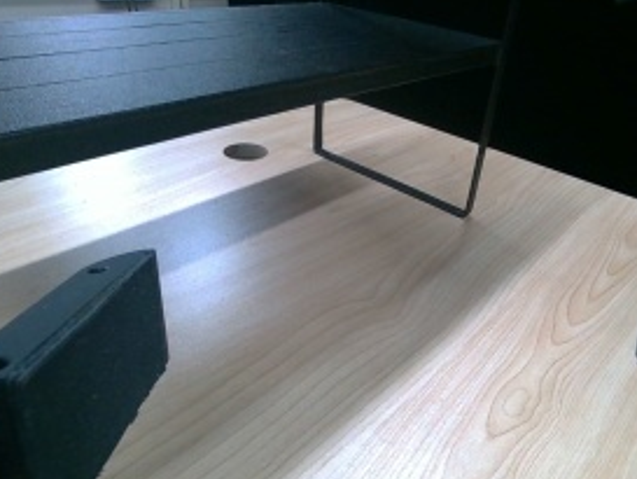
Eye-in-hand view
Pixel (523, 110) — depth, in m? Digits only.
1.049
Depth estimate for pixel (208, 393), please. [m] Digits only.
0.287
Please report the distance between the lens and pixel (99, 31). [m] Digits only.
0.325
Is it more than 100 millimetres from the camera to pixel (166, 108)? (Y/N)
Y
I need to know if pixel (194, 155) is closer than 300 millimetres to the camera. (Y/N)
N
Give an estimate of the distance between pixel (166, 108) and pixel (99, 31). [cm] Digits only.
16.0
